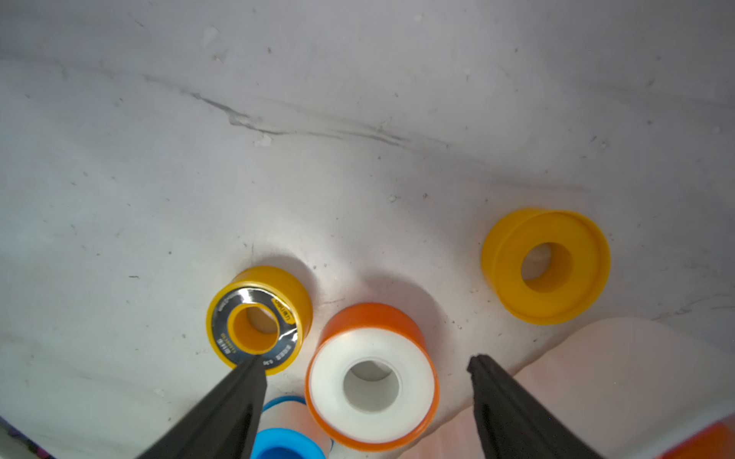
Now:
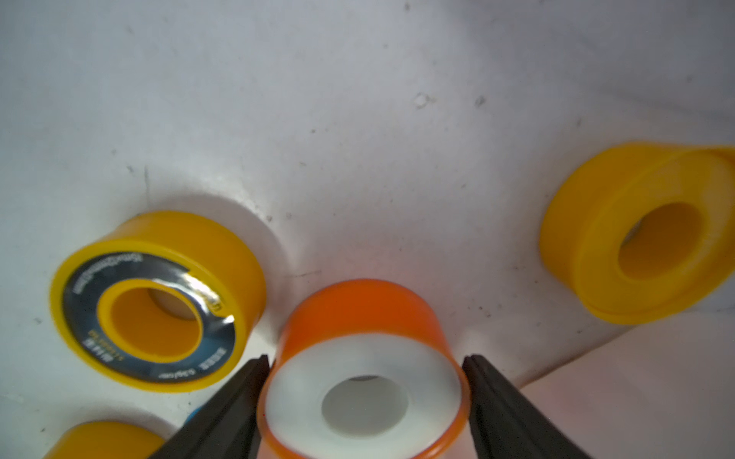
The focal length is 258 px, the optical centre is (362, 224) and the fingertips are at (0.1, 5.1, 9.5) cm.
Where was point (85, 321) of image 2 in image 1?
[220, 328]
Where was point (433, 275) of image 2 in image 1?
[415, 299]
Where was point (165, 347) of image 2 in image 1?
[258, 344]
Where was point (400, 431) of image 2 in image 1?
[397, 408]
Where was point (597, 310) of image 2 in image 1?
[518, 313]
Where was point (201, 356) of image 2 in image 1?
[277, 350]
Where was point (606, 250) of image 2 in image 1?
[512, 272]
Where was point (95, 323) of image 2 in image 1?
[225, 329]
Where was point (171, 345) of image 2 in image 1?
[261, 343]
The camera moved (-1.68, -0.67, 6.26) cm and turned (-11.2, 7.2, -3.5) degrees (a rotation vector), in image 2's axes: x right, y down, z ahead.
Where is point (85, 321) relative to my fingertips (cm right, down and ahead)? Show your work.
Same point in image 1: (220, 328)
Lens distortion: small
Without the rotation = (220, 328) rotated by (11.2, -7.2, 3.5) degrees = (179, 269)
Disparity in x = 179 - 85 = 94 px
Pixels from centre = 179 - 362 = -183 px
Depth = (focal length × move right - pixels from centre × move ahead) / disparity = (258 × (-1.68) - (-183) × 6.26) / 94 = (-433.44 - (-1145.58)) / 94 = 712.14 / 94 = 7.6 cm
Right of the camera ≈ -8.2 cm
Down from the camera ≈ 2.7 cm
From the fingertips = (right, down, depth) - fingertips = (-8.2, 2.7, 7.6) - (0.1, 5.1, 9.5) = (-8.3, -2.4, -1.9) cm
Between the fingers? no
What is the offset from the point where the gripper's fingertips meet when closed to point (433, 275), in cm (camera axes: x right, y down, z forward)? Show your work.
Same point in image 1: (415, 299)
Lens distortion: small
Without the rotation = (415, 299) rotated by (11.2, -7.2, 3.5) degrees = (378, 248)
Disparity in x = 378 - 433 = -55 px
Pixels from centre = 378 - 362 = 16 px
Depth = (focal length × move right - pixels from centre × move ahead) / disparity = (258 × (-1.68) - 16 × 6.26) / (-55) = (-433.44 - 100.16) / (-55) = -533.6 / (-55) = 9.7 cm
Right of the camera = (x - centre x) × depth / focal length = (433 - 362) × 9.7 / 258 = 2.7 cm
Down from the camera = (y - centre y) × depth / focal length = (275 - 224) × 9.7 / 258 = 1.9 cm
From the fingertips = (right, down, depth) - fingertips = (2.7, 1.9, 9.7) - (0.1, 5.1, 9.5) = (2.6, -3.2, 0.2) cm
Between the fingers? no
